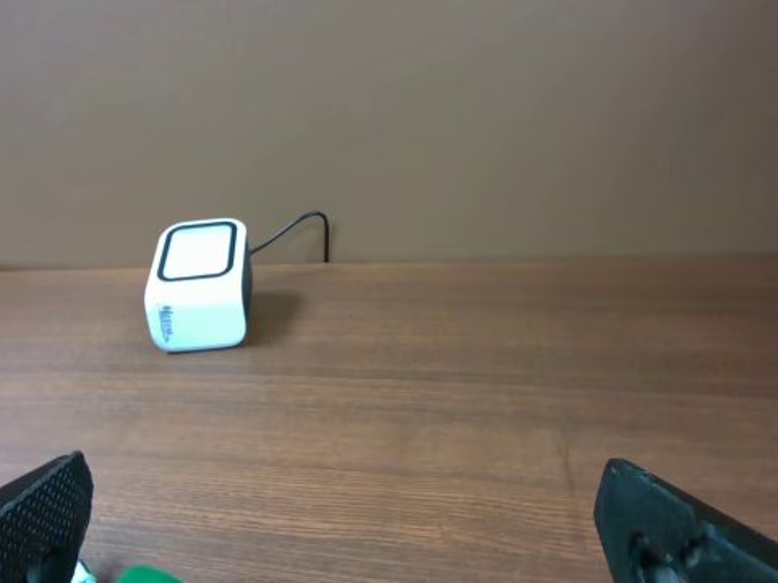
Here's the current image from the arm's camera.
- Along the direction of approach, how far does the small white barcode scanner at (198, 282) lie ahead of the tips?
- 14.1 inches from the fingertips.
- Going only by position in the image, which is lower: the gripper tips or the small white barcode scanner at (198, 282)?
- In the image, the gripper tips appear lower than the small white barcode scanner at (198, 282).
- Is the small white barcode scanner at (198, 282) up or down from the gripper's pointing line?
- Go down.
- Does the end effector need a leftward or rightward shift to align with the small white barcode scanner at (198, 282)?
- left
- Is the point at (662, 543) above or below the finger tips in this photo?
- The point at (662, 543) appears below the finger tips in the photo.
